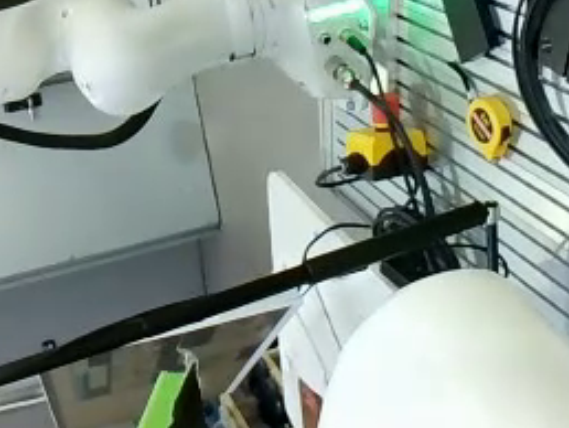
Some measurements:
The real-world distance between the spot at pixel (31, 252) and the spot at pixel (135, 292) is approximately 0.65 m.
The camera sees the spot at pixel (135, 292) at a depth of 4.66 m.
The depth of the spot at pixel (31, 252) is 4.50 m.
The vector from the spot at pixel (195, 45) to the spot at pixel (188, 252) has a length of 3.77 m.
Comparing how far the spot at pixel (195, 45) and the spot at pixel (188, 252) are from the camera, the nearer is the spot at pixel (195, 45).
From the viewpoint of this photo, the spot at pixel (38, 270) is 4.57 m away.
